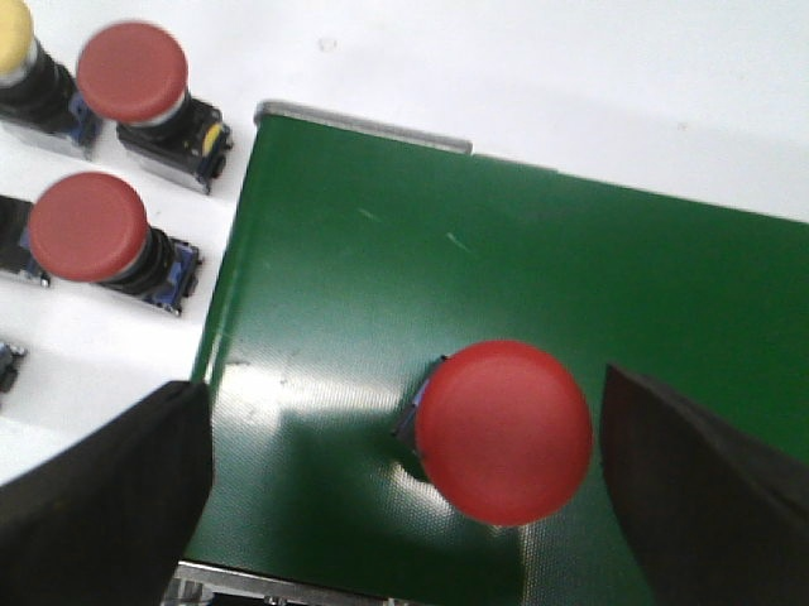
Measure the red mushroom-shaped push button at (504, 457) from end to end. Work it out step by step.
Real span ≈ 3.6 cm
Opposite edges: (504, 341), (504, 524)
Span in the image = 524 - 341 = 183 px
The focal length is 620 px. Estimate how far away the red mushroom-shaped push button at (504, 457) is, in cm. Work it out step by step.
Depth = focal length · real span / span in the image = 620 · 3.6 / 183 = 12.2 cm
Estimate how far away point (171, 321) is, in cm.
27.7
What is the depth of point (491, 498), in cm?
12.0
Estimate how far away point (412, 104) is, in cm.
30.6
